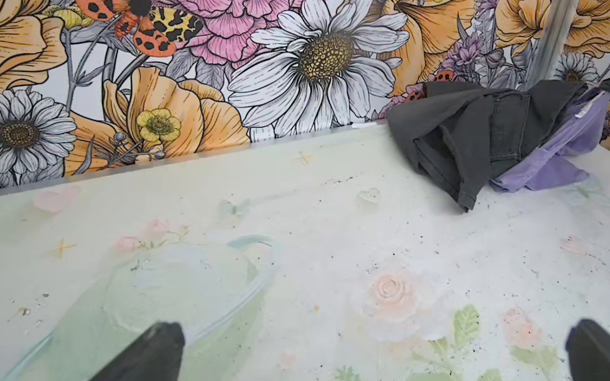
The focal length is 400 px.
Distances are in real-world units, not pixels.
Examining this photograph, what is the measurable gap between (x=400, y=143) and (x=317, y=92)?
176 mm

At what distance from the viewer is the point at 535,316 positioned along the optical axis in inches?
17.90

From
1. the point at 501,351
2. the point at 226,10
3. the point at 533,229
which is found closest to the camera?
the point at 501,351

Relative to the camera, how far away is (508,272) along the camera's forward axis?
500 mm

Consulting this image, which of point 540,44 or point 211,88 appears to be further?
point 540,44

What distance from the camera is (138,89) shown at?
628 millimetres

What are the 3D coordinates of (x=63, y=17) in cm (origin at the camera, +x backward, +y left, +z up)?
(-54.6, 30.3, 21.0)

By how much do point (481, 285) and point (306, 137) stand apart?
382 millimetres

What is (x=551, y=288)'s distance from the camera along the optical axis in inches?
18.89

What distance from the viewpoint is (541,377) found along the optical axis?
406mm

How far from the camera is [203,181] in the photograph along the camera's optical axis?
636 millimetres

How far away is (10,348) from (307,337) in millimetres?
273

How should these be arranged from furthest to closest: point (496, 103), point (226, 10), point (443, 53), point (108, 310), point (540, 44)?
point (540, 44), point (443, 53), point (496, 103), point (226, 10), point (108, 310)

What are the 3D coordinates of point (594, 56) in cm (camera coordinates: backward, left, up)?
(-75.3, -63.3, 27.0)

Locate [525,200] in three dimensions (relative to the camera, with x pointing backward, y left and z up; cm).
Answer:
(-59.6, -34.9, -1.7)

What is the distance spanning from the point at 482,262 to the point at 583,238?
0.17 metres

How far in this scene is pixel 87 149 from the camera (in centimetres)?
66.0

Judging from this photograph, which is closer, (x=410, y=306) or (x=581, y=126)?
(x=410, y=306)

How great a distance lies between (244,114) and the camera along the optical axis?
2.313 ft

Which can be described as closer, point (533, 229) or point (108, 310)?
point (108, 310)

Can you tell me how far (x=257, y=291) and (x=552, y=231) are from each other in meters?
0.41

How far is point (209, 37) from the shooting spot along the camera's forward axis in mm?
611

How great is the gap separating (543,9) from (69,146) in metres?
0.94
